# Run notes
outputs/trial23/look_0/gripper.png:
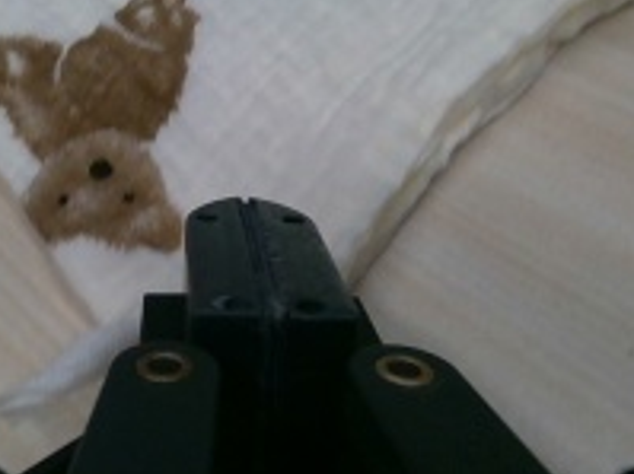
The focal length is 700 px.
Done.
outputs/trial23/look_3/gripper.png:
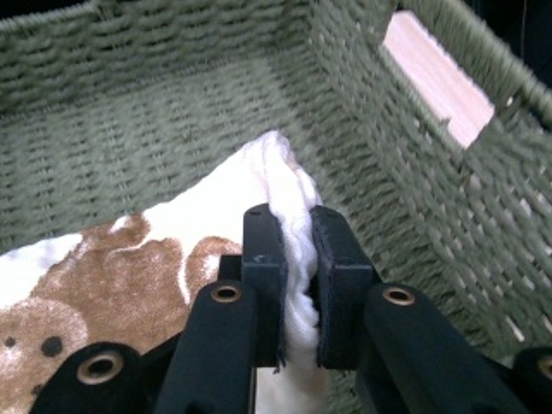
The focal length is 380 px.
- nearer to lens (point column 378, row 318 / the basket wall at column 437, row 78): point column 378, row 318
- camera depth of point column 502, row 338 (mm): 190
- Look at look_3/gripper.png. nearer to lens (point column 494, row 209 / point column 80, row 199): point column 494, row 209
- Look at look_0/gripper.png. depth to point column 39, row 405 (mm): 122
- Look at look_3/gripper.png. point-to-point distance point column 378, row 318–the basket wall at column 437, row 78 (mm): 275
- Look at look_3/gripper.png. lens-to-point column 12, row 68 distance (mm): 222
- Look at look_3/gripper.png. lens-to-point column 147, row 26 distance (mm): 239
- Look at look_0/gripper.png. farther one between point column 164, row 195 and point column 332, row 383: point column 164, row 195
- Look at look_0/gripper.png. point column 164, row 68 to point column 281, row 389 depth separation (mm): 87
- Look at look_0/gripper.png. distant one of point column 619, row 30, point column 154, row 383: point column 619, row 30
